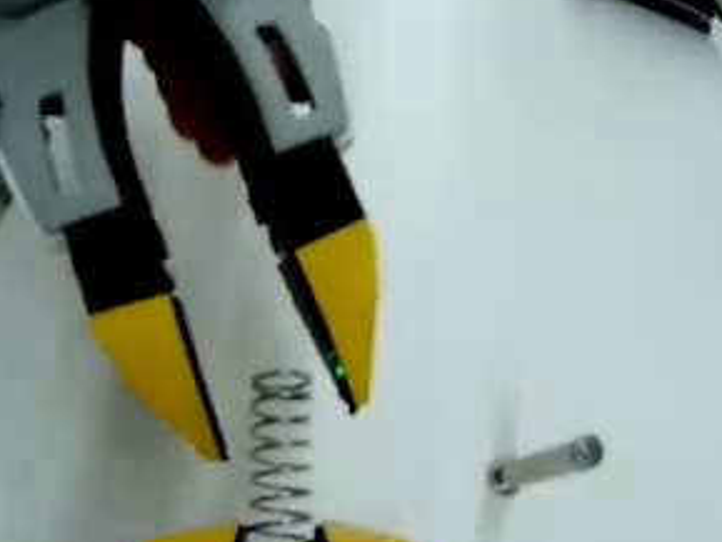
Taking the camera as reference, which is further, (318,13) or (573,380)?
(318,13)

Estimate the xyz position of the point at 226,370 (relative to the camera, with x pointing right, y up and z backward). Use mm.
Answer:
(-50, -38, -190)

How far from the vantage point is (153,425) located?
17.4cm

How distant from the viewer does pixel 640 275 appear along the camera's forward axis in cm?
25.9

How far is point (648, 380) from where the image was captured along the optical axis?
229 millimetres

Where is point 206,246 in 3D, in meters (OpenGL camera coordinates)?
(-0.064, 0.011, -0.213)

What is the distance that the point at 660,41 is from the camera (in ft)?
1.370

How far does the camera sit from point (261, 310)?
204 millimetres

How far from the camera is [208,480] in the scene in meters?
0.169

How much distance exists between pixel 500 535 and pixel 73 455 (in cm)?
16.4

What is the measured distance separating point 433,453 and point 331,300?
99mm

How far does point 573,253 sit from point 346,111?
17.6 centimetres

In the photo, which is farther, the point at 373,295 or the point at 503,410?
the point at 503,410

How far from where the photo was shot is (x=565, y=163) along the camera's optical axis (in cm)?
28.7

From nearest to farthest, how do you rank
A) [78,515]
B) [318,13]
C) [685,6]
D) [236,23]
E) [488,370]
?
[236,23] → [78,515] → [488,370] → [318,13] → [685,6]

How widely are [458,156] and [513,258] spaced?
63mm

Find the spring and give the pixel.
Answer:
(276, 470)

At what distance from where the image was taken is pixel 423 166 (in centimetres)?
26.0
